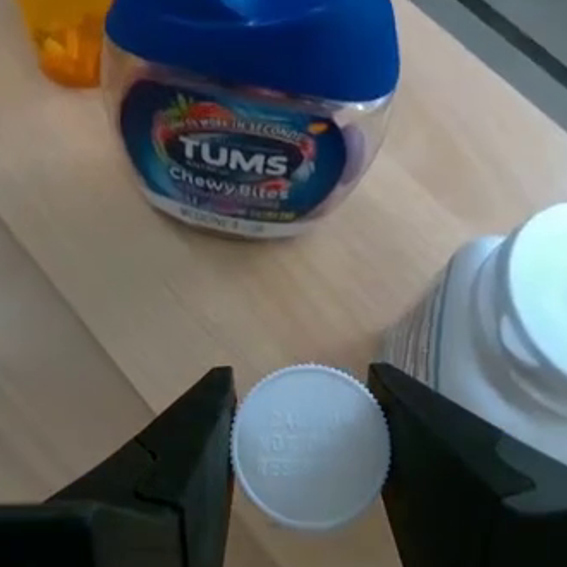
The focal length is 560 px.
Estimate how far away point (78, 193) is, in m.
0.182
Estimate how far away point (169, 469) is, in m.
0.065
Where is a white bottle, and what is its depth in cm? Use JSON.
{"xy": [559, 334], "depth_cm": 9.5}
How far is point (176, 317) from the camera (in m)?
0.169
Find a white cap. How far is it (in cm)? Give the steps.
Location: (310, 430)
Opposite edges: (310, 365), (310, 530)
Apparent span = 530 - 365 = 165 px
True span ≈ 2.6 cm
Distance = focal length · true span / apparent span = 560 · 2.6 / 165 = 8.8 cm
